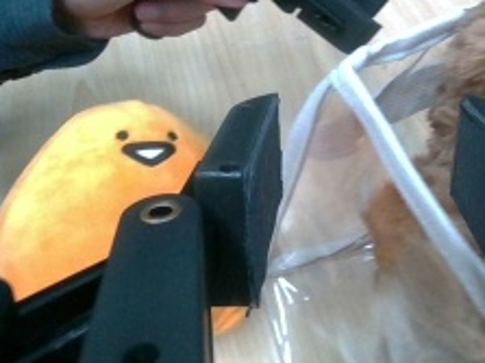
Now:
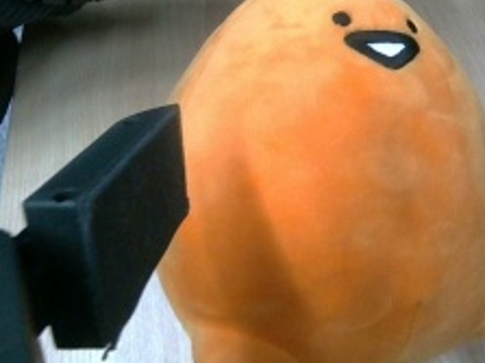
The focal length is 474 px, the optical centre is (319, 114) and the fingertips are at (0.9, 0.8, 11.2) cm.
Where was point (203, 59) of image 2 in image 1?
[33, 163]
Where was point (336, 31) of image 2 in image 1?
[117, 143]
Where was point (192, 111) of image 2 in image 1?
[19, 200]
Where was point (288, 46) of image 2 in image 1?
[84, 155]
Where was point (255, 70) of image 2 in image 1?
[61, 171]
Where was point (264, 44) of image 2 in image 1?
[70, 154]
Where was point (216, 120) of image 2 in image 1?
[33, 205]
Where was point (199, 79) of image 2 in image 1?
[27, 176]
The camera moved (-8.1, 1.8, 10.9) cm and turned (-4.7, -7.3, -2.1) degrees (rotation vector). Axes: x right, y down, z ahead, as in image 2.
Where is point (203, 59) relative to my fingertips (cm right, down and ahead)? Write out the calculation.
Match in image 1: (33, 163)
Lens distortion: small
Without the rotation = (33, 163) rotated by (4.7, 7.3, 2.1) degrees = (110, 113)
Shift in x = 110 − 203 = -93 px
Pixels from centre = 110 − 319 = -209 px
Depth = (focal length × move right − pixels from centre × move ahead) ÷ shift = (474 × (-8.1) − (-209) × 10.9) ÷ (-93) = (-3839.4 − (-2278.1)) ÷ (-93) = -1561.3 ÷ (-93) = 16.8 cm
Right of the camera = (x − centre x) × depth ÷ focal length = (203 − 319) × 16.8 ÷ 474 = -4.1 cm
Down from the camera = (y − centre y) × depth ÷ focal length = (59 − 114) × 16.8 ÷ 474 = -1.9 cm
From the fingertips = (right, down, depth) − fingertips = (-4.1, -1.9, 16.8) − (0.9, 0.8, 11.2) = (-5.0, -2.7, 5.6) cm
Between the fingers? no
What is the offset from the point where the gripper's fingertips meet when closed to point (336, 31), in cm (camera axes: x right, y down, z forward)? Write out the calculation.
Match in image 1: (117, 143)
Lens distortion: small
Without the rotation = (117, 143) rotated by (4.7, 7.3, 2.1) degrees = (185, 98)
Shift in x = 185 − 336 = -151 px
Pixels from centre = 185 − 319 = -134 px
Depth = (focal length × move right − pixels from centre × move ahead) ÷ shift = (474 × (-8.1) − (-134) × 10.9) ÷ (-151) = (-3839.4 − (-1460.6)) ÷ (-151) = -2378.8 ÷ (-151) = 15.8 cm
Right of the camera = (x − centre x) × depth ÷ focal length = (336 − 319) × 15.8 ÷ 474 = 0.6 cm
Down from the camera = (y − centre y) × depth ÷ focal length = (31 − 114) × 15.8 ÷ 474 = -2.8 cm
From the fingertips = (right, down, depth) − fingertips = (0.6, -2.8, 15.8) − (0.9, 0.8, 11.2) = (-0.3, -3.6, 4.6) cm
Between the fingers? no
